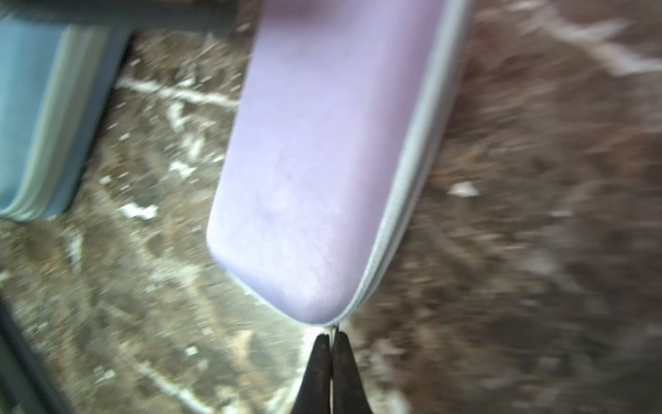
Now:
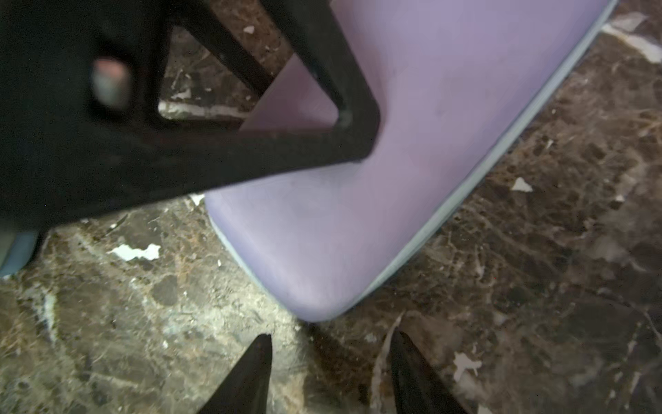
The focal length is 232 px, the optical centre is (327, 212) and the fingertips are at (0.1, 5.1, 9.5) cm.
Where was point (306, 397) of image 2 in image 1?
[251, 351]
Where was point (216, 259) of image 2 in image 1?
[196, 224]
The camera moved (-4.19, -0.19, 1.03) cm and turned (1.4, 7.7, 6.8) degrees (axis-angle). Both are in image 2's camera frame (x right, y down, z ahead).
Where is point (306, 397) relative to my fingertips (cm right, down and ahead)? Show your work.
Same point in image 1: (251, 351)
Lens distortion: small
Without the rotation = (251, 351) rotated by (-1.4, -7.7, -6.8) degrees = (232, 377)
Disparity in x = 232 - 306 = -74 px
Pixels from centre = 232 - 327 = -95 px
Depth = (focal length * move right - pixels from centre * move ahead) / disparity = (232 * (-4.19) - (-95) * 1.03) / (-74) = (-972.08 - (-97.85)) / (-74) = -874.23 / (-74) = 11.8 cm
Right of the camera ≈ -1.1 cm
Down from the camera ≈ 8.8 cm
Offset = (right, down, depth) - fingertips = (-1.1, 8.8, 11.8) - (0.1, 5.1, 9.5) = (-1.2, 3.7, 2.3) cm
Between the fingers? no
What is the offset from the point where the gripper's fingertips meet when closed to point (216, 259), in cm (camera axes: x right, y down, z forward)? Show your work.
Same point in image 1: (196, 224)
Lens distortion: small
Without the rotation = (196, 224) rotated by (-1.4, -7.7, -6.8) degrees = (154, 250)
Disparity in x = 154 - 216 = -62 px
Pixels from centre = 154 - 327 = -173 px
Depth = (focal length * move right - pixels from centre * move ahead) / disparity = (232 * (-4.19) - (-173) * 1.03) / (-62) = (-972.08 - (-178.19)) / (-62) = -793.89 / (-62) = 12.8 cm
Right of the camera ≈ -6.1 cm
Down from the camera ≈ 2.4 cm
Offset = (right, down, depth) - fingertips = (-6.1, 2.4, 12.8) - (0.1, 5.1, 9.5) = (-6.2, -2.7, 3.3) cm
Between the fingers? no
